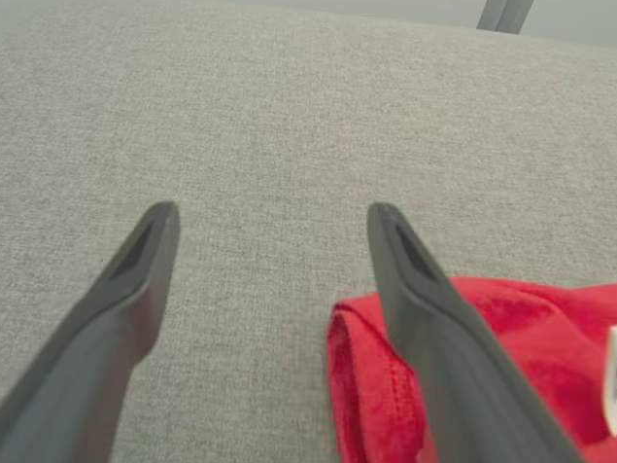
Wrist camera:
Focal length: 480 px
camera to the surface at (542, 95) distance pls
33 cm.
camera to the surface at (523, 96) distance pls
32 cm.
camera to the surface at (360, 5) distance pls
70 cm.
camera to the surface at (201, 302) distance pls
18 cm.
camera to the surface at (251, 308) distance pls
18 cm.
